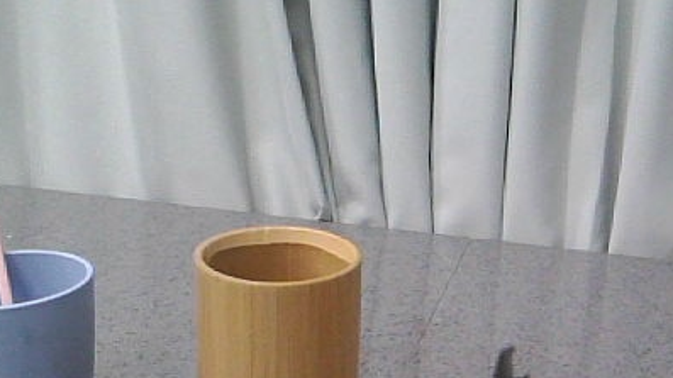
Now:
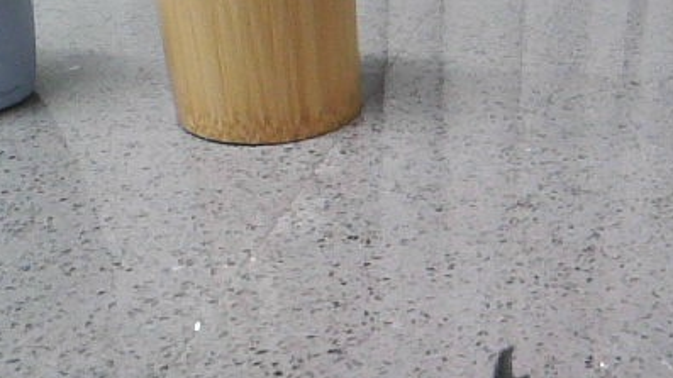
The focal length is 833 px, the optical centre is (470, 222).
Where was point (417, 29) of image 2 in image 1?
[403, 376]
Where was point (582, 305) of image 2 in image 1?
out of view
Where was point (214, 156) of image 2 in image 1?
out of view
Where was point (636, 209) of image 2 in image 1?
out of view
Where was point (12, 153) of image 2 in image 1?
out of view
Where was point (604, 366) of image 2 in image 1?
out of view
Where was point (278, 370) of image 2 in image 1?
out of view
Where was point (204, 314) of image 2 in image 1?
out of view
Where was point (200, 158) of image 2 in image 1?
out of view
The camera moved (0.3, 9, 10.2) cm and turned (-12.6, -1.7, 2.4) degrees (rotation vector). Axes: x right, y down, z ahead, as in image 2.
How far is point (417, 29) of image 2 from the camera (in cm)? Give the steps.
In image 1: (403, 376)
Lens distortion: small
With the camera's turn undone = (403, 376) rotated by (12.6, 1.7, -2.4) degrees = (431, 193)
Shift in y = 193 - 29 = 164 px
Pixels from centre = 193 - 222 = -29 px
Depth = (focal length * move down - pixels from centre * move ahead) / shift = (833 * 9 - (-29) * 10.2) / 164 = (7497 - (-295.8)) / 164 = 7792.8 / 164 = 47.5 cm
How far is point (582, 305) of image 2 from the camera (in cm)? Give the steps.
In image 1: out of view, so can't triangulate
Estimated depth ≈ 25.1 cm
